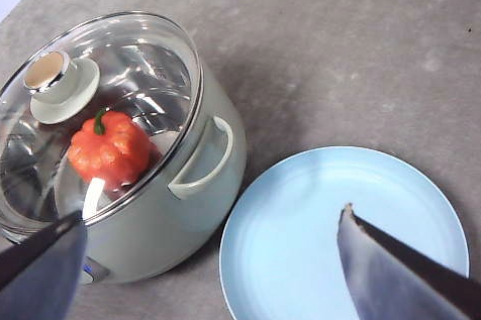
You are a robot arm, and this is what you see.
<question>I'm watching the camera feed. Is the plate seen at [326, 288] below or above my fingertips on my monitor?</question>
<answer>In the picture, the plate seen at [326, 288] is below the fingertips.</answer>
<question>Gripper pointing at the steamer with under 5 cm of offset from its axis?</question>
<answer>no</answer>
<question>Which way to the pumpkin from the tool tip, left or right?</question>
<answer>From what I can see, left.</answer>
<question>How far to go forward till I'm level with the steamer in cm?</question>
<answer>Around 21.1 cm forward.</answer>
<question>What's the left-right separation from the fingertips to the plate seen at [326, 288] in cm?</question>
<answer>Close to 9.6 cm to the right.</answer>
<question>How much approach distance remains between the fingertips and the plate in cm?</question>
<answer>About 19.6 cm along the axis.</answer>
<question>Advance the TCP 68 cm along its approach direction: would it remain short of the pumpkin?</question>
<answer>no</answer>
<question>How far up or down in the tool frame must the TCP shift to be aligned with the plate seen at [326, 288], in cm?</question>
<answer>The gripper should go 18.8 cm down.</answer>
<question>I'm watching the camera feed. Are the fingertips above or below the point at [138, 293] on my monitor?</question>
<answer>In the frame, the fingertips are above the point at [138, 293].</answer>
